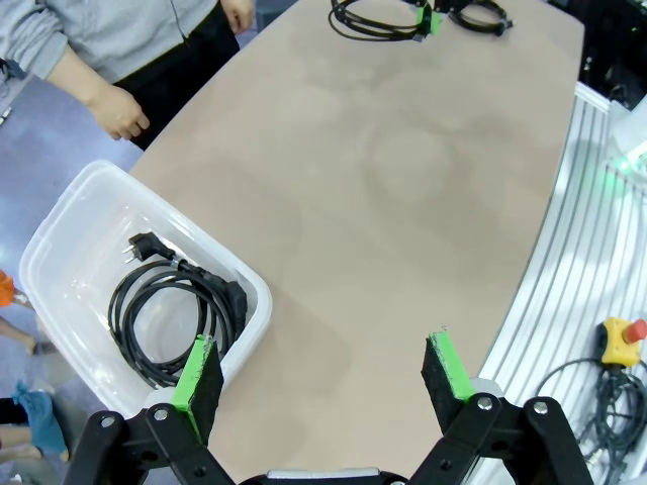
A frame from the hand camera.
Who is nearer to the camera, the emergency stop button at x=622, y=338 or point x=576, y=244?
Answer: the emergency stop button at x=622, y=338
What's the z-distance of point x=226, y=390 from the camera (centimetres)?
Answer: 42.1 centimetres
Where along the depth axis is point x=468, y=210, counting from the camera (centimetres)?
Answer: 47.8 centimetres
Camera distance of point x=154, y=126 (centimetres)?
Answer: 74.4 centimetres
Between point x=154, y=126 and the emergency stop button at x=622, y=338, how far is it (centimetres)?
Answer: 103.8 centimetres
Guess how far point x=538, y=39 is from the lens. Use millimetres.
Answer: 595 millimetres
